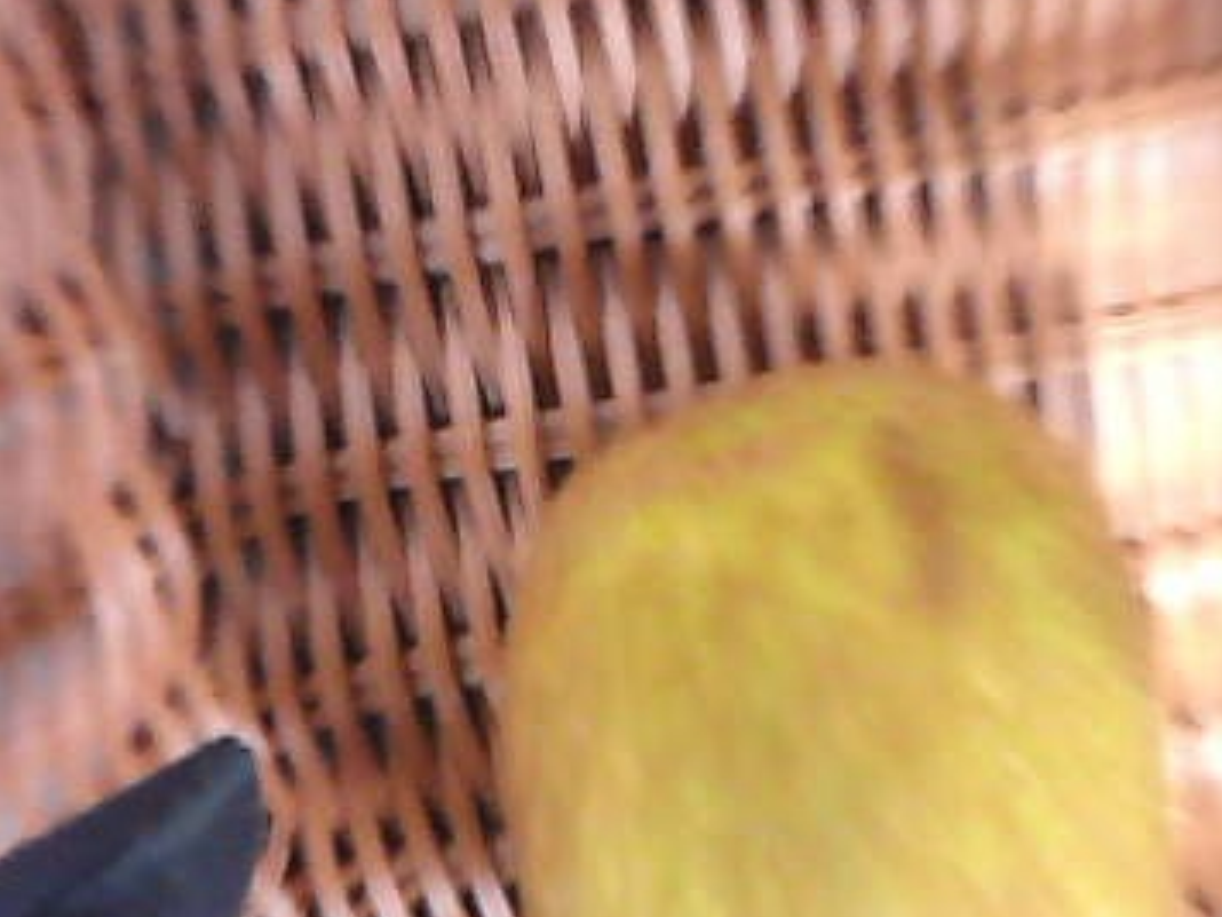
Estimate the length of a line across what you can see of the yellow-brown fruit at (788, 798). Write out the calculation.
Real size: about 5.1 cm
Opposite edges: (510, 837), (1160, 748)
Apparent size = sqrt((1160 - 510)^2 + (837 - 748)^2) = 656 px
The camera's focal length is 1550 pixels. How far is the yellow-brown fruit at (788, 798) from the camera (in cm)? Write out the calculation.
Distance from the camera = focal length * real size / apparent size = 1550 * 5.1 / 656 = 12.1 cm
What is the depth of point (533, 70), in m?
0.15
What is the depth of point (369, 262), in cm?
15.5
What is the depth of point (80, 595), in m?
0.15
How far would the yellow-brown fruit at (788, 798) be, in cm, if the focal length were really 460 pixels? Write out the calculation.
Distance from the camera = focal length * real size / apparent size = 460 * 5.1 / 656 = 3.6 cm
